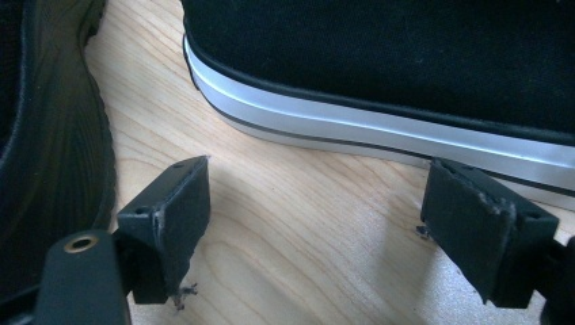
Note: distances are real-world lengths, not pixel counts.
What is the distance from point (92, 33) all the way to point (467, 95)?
0.553 feet

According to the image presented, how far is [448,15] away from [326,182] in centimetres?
6.2

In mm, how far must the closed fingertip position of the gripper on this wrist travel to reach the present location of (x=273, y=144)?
20

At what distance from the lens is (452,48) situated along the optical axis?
7.5cm

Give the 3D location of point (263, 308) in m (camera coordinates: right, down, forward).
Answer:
(-0.007, 0.044, 0.089)

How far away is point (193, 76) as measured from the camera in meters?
0.11

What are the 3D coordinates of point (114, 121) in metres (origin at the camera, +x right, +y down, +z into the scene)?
(-0.073, -0.017, 0.123)

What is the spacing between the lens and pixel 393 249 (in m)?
0.10

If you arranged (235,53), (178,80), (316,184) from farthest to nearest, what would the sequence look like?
(178,80), (316,184), (235,53)

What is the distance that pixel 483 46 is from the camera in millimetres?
74

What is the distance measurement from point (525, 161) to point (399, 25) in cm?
5.6

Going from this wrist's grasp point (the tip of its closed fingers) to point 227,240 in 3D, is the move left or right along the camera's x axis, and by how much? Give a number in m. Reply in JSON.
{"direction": "left", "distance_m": 0.029}

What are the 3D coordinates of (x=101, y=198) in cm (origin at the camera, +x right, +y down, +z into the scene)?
(-5.9, 1.2, 9.2)

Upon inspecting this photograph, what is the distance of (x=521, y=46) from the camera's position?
2.87 inches

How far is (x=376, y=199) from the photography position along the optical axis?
0.344 ft

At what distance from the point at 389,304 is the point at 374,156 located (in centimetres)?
5.0

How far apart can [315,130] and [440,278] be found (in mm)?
61

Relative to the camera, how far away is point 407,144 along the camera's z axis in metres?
0.10

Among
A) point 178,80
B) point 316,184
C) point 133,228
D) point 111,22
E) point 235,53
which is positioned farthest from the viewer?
point 111,22

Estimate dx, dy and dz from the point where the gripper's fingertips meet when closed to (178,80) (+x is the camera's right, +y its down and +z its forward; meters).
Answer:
(-0.058, -0.044, 0.022)

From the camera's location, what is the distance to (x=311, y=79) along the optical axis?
8.4 centimetres

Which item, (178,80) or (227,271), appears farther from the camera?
(178,80)

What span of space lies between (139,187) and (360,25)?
92 mm

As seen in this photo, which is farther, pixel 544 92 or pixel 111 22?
pixel 111 22

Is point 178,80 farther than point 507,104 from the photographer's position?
Yes

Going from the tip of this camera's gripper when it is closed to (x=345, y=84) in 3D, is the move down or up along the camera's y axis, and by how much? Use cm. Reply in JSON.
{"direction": "up", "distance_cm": 2.8}

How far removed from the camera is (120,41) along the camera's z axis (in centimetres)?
14.7
